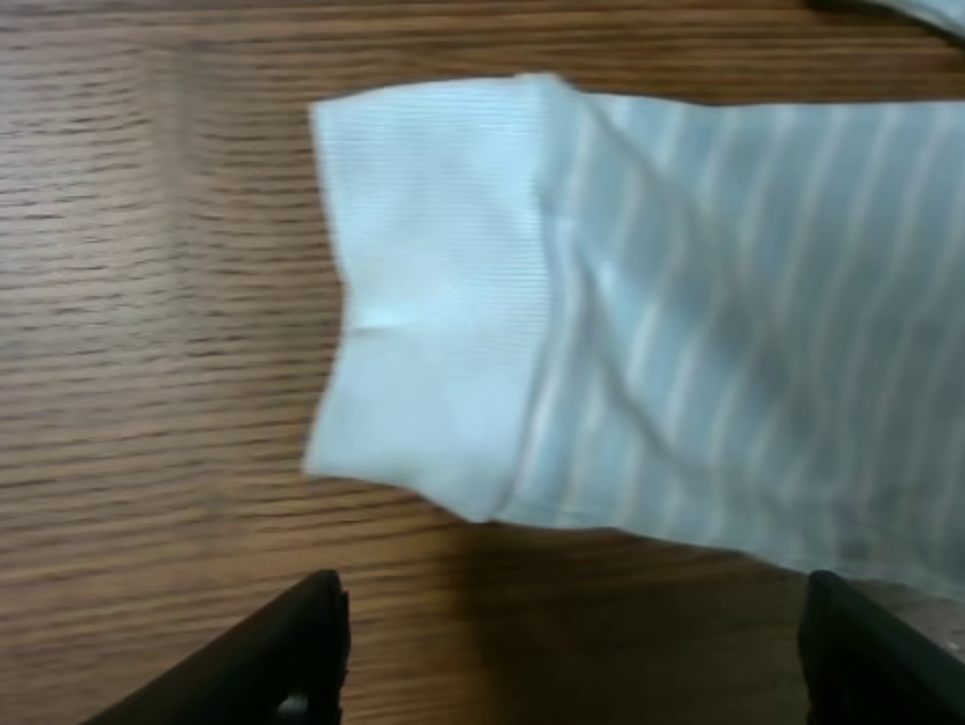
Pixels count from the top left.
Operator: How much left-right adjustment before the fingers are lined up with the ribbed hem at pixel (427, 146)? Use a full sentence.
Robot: Taken left-right from the claw, the ribbed hem is located 0.023 m to the left.
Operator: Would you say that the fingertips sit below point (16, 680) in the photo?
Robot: No.
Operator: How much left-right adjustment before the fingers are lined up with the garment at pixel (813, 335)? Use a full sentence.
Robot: Taken left-right from the claw, the garment is located 0.048 m to the right.
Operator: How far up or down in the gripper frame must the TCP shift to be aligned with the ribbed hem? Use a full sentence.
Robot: The TCP, moving up or down in the tool frame to center on the ribbed hem, needs to go 0.058 m up.
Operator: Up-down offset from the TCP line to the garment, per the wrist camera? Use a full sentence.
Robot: In the gripper frame, the vertical correction needed to align with the garment is 0.020 m up.
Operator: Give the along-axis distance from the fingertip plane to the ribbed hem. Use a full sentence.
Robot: Along the tool axis, the ribbed hem sits beyond the tool tip by 0.036 m.
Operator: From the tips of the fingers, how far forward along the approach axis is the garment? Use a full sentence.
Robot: The garment lies ahead of the gripper tips, along the gripper axis, by 0.052 m.
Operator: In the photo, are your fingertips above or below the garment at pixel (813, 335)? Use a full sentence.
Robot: In the photo, the fingertips are below the garment at pixel (813, 335).
